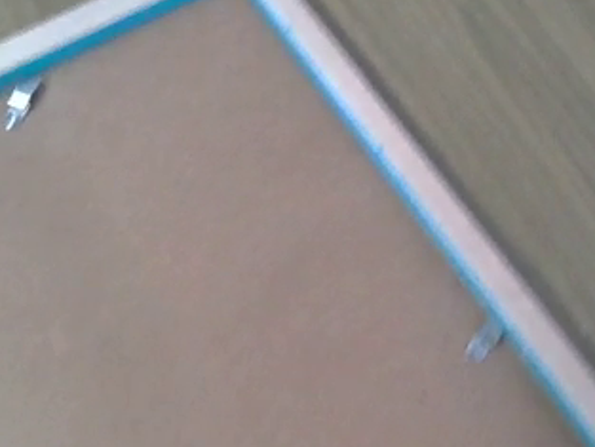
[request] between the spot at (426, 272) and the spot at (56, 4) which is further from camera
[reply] The spot at (56, 4)
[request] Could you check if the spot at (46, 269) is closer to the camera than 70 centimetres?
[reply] Yes
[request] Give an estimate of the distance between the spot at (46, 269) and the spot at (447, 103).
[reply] 18.3 centimetres
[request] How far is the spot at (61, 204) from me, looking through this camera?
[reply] 30.6 centimetres
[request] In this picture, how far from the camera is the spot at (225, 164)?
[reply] 31.6 centimetres
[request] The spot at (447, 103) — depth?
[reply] 33.3 centimetres
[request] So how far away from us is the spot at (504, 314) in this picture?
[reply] 29.1 centimetres
